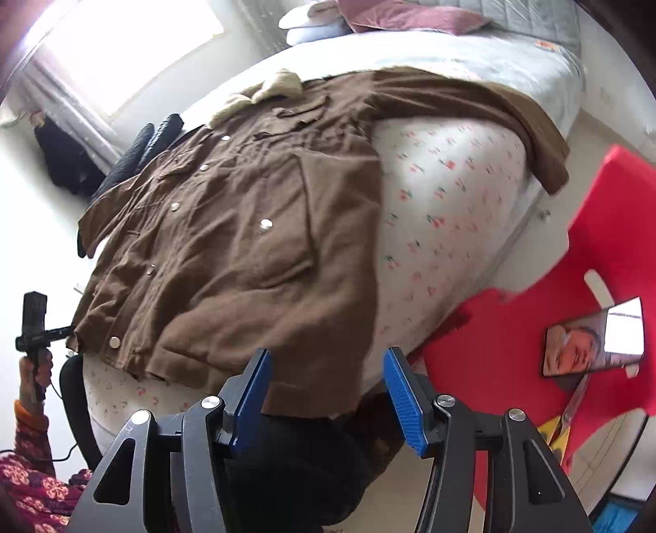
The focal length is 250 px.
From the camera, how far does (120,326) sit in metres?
0.224

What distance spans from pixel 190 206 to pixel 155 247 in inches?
3.10

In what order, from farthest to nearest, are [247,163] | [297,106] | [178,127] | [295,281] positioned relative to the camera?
[178,127], [297,106], [247,163], [295,281]

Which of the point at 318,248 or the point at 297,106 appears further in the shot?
the point at 297,106

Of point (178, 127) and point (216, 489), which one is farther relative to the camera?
point (178, 127)

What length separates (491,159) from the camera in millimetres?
222

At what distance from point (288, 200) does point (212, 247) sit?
92 millimetres

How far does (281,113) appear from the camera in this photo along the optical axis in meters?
0.367

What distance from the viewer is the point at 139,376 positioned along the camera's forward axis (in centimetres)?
20.4

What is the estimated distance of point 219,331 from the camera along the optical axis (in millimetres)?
175

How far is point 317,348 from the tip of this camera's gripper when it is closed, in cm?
2.5

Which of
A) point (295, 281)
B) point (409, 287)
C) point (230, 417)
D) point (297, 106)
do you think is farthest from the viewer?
point (297, 106)

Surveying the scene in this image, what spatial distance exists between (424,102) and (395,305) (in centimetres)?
28.4

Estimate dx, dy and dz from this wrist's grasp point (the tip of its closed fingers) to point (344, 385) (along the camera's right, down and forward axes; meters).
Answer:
(0.009, 0.028, 0.027)

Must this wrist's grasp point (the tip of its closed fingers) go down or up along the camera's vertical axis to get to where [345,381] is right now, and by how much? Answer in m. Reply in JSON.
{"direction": "down", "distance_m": 0.025}

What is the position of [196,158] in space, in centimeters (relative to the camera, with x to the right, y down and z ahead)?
(-25.7, -25.0, 39.6)

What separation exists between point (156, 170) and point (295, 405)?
2.136ft

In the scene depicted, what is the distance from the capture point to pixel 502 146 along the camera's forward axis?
0.225 m

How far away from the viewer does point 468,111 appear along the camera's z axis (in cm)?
24.1

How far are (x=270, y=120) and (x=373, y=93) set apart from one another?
188mm

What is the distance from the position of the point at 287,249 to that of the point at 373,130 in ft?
0.721

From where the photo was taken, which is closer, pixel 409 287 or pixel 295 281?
pixel 295 281

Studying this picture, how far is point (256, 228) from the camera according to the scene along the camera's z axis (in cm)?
22.6

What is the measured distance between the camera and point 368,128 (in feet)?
0.866

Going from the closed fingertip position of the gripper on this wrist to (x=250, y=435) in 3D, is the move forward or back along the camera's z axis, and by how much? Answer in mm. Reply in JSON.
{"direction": "back", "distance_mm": 56}

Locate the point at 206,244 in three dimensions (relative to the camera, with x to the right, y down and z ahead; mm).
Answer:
(-128, -44, 240)

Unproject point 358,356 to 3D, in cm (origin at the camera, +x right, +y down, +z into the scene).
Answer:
(1.9, 4.5, 15.9)
